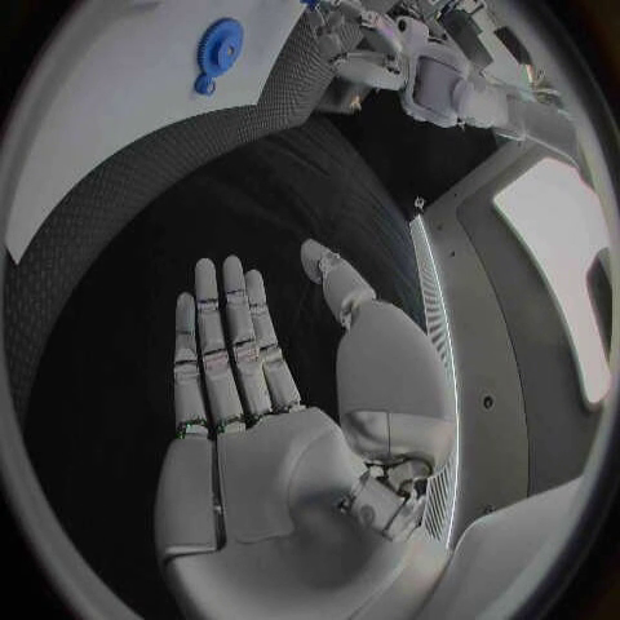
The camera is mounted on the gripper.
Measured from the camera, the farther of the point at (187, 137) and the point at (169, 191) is the point at (169, 191).
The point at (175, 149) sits 15.2cm from the camera.
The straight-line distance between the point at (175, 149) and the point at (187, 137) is 2.3cm.
